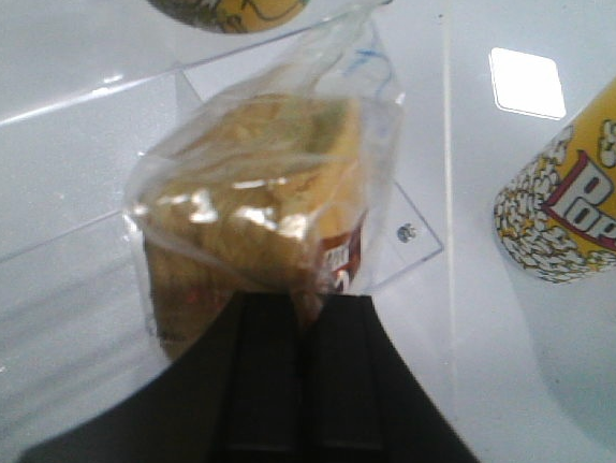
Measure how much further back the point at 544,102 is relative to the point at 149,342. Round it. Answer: approximately 7 inches
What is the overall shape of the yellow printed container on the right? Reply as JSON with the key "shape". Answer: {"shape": "cylindrical"}
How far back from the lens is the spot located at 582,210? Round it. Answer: approximately 12 inches
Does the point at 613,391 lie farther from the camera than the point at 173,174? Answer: yes
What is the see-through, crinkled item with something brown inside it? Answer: A clear plastic bag
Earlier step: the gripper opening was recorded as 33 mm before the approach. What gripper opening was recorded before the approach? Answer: 33 mm
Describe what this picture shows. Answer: A dark gripper is at a clear plastic bag with something brown inside, above a pale surface, with a yellow printed container to the right and part of another yellowish object at the top.
